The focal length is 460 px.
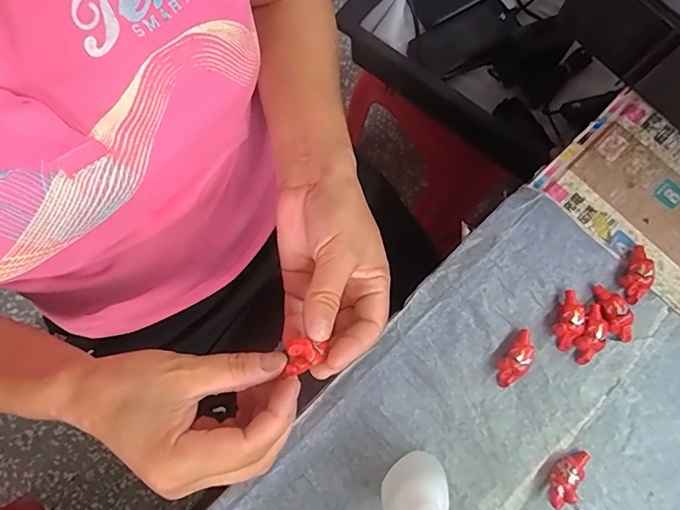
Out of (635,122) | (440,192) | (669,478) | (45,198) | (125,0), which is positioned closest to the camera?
(125,0)

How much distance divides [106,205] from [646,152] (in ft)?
1.296

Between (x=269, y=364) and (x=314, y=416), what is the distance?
0.085 metres

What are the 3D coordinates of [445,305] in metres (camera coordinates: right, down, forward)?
(0.078, 0.037, 0.343)

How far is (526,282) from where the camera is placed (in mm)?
347

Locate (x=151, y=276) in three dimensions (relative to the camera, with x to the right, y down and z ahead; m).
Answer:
(-0.159, 0.018, 0.388)

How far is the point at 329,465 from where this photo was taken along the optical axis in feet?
1.053

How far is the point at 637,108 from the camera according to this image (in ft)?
1.236

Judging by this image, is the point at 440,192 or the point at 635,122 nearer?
the point at 635,122

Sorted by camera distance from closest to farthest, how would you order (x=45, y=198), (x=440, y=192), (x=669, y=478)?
(x=45, y=198)
(x=669, y=478)
(x=440, y=192)

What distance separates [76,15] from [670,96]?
425mm

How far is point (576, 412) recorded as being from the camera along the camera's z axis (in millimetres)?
330

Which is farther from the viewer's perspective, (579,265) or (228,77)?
(579,265)

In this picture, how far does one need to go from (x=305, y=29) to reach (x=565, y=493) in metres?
0.380

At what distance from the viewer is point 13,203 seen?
0.235m

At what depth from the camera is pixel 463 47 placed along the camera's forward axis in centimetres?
64.3

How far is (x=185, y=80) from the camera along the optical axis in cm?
24.8

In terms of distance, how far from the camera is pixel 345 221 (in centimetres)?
29.1

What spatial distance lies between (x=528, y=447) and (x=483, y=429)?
0.033 m

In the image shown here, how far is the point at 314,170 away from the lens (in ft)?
1.023

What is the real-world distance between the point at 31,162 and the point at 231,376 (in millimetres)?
149

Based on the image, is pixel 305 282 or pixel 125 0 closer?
pixel 125 0

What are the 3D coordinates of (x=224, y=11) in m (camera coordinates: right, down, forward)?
(-0.059, -0.125, 0.235)
